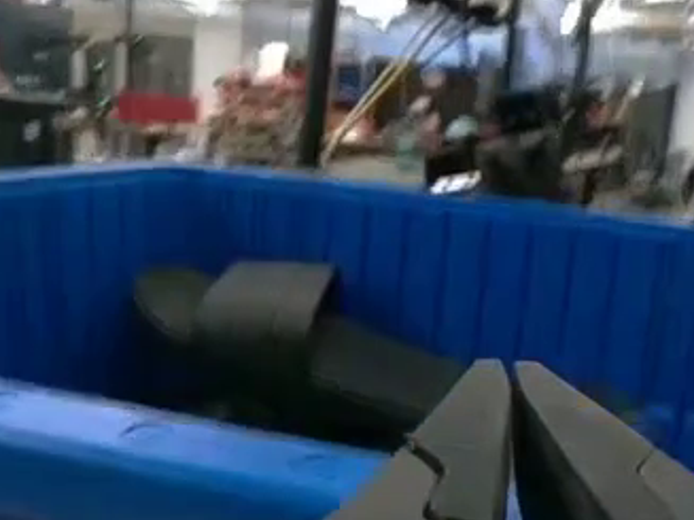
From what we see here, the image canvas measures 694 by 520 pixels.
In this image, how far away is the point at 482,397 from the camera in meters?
0.087

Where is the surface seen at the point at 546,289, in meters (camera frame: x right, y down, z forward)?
(0.126, 0.019, 0.420)

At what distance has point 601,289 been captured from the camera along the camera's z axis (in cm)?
40.7

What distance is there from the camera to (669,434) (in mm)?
388

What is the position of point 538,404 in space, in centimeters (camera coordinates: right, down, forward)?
(2.4, 1.8, 8.4)

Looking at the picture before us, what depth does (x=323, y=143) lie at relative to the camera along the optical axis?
124.5 cm

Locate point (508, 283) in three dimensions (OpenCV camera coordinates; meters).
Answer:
(0.104, 0.015, 0.430)

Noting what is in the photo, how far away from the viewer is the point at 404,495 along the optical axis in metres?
0.063

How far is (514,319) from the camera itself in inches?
16.92

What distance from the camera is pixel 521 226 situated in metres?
0.425

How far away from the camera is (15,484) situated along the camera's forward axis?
0.142m

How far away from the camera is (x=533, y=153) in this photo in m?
0.549
